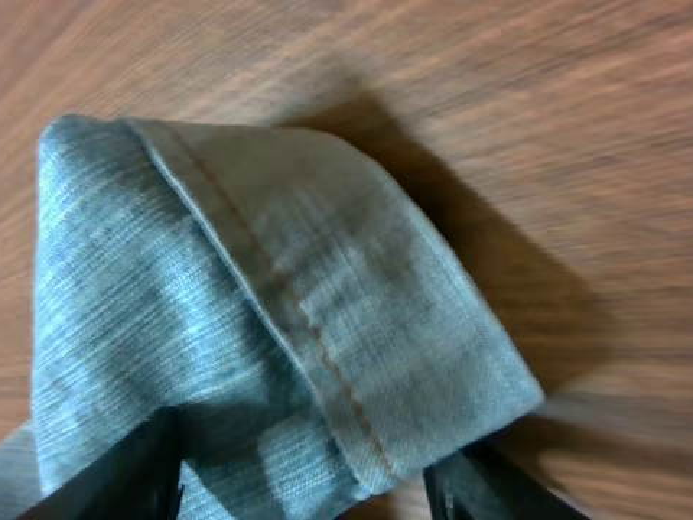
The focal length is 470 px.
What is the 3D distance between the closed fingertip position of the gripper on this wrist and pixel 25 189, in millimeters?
176

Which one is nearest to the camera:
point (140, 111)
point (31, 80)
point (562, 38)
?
point (562, 38)

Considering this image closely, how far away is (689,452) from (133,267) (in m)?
0.10

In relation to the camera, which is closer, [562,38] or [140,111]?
[562,38]

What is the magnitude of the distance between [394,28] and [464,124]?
23mm

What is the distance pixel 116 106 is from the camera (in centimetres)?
14.3

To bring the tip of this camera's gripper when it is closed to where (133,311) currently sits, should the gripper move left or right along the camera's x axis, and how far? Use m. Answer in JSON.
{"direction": "left", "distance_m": 0.032}

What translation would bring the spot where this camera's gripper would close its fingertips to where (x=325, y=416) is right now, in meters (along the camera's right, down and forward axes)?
(0.004, -0.009, -0.019)

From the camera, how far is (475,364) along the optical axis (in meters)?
0.08

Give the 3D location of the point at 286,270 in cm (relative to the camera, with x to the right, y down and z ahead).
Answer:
(-1.0, 0.2, 7.7)

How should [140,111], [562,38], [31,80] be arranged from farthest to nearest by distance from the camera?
[31,80]
[140,111]
[562,38]

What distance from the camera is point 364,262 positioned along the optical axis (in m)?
0.08

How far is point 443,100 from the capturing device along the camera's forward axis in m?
0.09

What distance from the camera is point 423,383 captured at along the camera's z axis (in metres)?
0.08

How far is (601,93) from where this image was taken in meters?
0.07

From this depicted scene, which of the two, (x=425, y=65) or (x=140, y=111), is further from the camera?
(x=140, y=111)

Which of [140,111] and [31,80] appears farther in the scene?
[31,80]

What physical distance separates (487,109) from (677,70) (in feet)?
0.09

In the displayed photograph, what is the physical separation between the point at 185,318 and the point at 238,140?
0.03 metres

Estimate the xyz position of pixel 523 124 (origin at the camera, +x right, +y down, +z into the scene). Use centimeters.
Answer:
(2.9, -2.3, 8.0)

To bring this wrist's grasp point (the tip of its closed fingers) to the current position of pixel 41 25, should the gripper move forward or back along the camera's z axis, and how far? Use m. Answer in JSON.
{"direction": "forward", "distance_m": 0.064}

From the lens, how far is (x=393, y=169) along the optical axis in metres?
0.10

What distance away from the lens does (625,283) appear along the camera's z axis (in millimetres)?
77

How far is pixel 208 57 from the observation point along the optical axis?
4.58 inches

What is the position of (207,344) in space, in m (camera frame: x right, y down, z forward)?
(-0.025, 0.015, 0.081)

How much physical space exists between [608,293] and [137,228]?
80 millimetres

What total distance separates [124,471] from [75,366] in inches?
1.35
